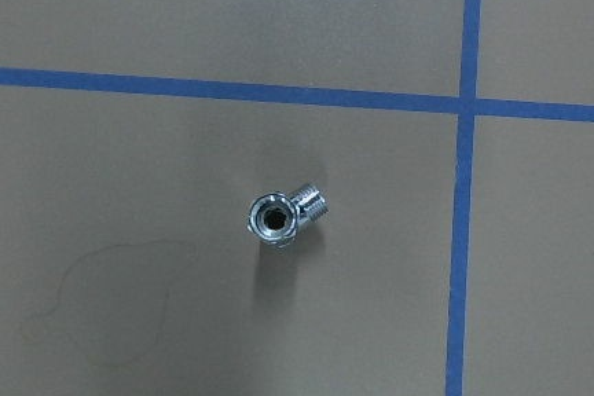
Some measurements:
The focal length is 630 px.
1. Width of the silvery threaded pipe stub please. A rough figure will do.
1 inch.
